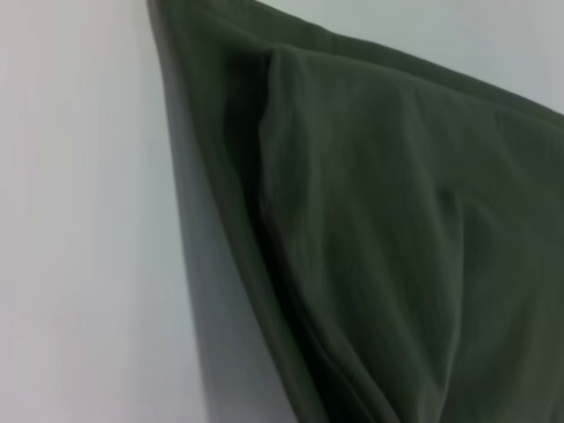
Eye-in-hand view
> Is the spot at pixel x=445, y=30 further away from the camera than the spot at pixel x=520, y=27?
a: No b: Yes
a: No
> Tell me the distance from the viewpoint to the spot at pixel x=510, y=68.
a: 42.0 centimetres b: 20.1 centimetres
a: 42.0 centimetres
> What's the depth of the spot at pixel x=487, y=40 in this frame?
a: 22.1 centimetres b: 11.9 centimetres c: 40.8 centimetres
c: 40.8 centimetres
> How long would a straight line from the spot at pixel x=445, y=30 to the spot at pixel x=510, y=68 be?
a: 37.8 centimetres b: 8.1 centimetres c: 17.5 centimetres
b: 8.1 centimetres
